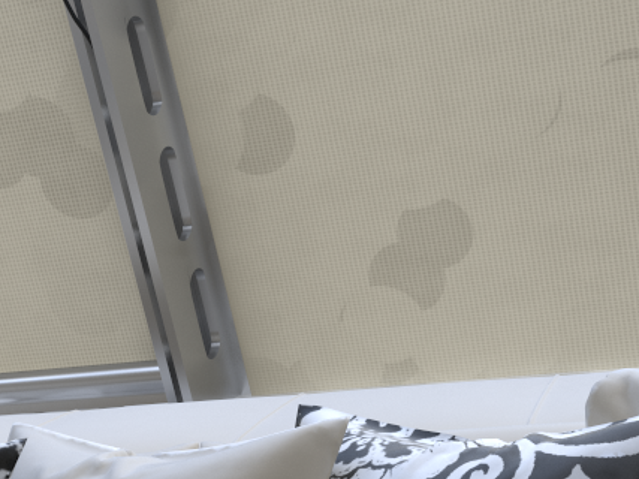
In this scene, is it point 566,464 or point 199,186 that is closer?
point 566,464

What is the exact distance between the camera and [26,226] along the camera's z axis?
320cm

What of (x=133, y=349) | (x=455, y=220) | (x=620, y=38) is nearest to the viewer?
(x=620, y=38)

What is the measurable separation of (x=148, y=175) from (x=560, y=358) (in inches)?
39.5

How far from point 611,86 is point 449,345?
2.29 ft

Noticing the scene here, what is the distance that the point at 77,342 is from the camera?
3.28 meters

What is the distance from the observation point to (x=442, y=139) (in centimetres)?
287

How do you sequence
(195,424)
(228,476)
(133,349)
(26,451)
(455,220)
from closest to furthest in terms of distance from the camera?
(228,476)
(26,451)
(195,424)
(455,220)
(133,349)

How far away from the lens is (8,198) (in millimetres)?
3185

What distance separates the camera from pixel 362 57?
2849mm

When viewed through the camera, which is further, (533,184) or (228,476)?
(533,184)

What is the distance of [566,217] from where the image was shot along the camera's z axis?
287cm

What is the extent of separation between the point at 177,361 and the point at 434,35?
0.90m

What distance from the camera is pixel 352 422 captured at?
5.62 ft

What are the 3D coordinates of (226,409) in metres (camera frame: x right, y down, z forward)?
(-0.16, 0.29, 2.26)

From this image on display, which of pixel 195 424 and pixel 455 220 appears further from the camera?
pixel 455 220

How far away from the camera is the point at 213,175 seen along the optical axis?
9.95 feet

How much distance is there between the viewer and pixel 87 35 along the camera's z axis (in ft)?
9.11

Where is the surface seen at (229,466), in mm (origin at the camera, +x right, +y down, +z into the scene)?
(-106, 269, 1563)

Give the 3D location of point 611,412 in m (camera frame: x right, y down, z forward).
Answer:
(0.35, 0.21, 1.59)

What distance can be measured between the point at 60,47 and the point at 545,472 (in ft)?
6.29

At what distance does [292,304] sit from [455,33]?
0.75 metres

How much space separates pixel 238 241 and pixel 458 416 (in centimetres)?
121
